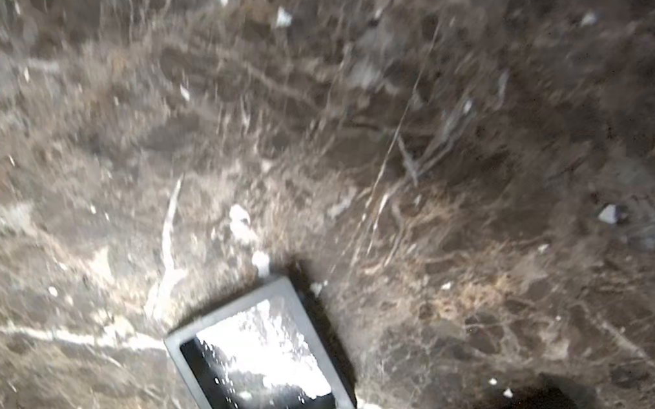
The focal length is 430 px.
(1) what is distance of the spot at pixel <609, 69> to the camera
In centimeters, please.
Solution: 20.3
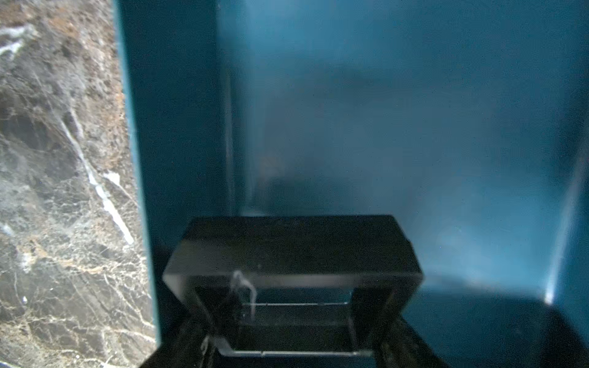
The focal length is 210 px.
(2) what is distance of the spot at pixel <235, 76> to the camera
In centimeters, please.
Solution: 11.0
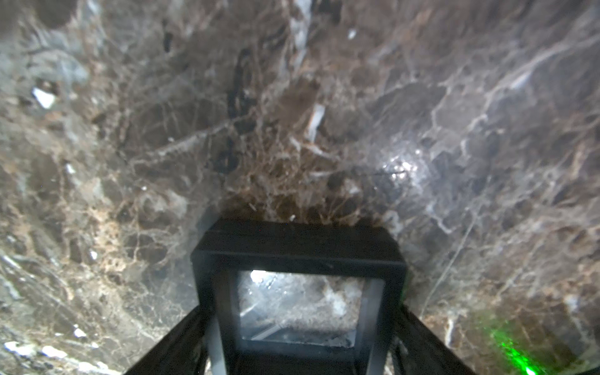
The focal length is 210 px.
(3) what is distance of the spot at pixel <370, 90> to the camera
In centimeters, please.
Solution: 6.7
